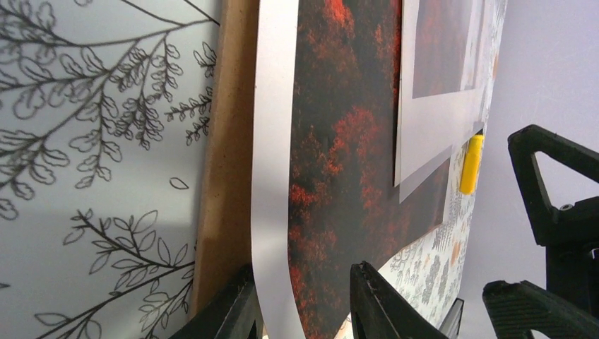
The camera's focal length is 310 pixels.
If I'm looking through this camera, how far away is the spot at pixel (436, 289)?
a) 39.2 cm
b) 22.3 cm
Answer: a
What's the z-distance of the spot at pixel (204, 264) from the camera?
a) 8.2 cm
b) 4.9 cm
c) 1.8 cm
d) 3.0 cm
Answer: a
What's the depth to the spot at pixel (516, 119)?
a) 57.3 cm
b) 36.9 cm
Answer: a
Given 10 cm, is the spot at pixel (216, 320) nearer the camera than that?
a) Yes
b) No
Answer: a
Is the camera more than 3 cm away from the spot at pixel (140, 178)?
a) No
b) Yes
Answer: b
